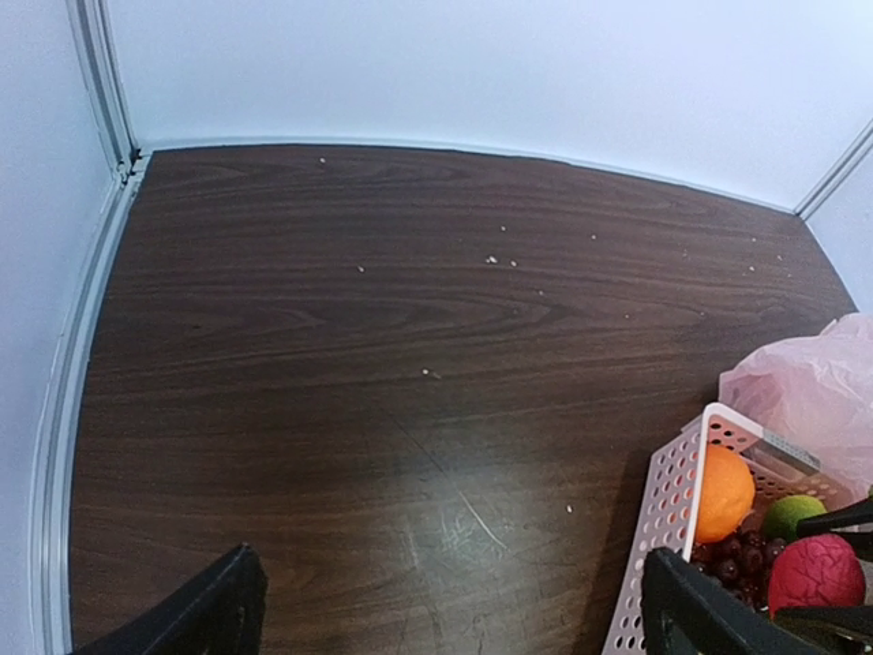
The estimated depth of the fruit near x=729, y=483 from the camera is 274 mm.
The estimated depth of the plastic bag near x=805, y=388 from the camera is 287 mm.
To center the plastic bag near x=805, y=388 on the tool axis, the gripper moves 281 mm to the right and 65 mm down.
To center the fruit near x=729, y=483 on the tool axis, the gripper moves 197 mm to the right and 118 mm down.
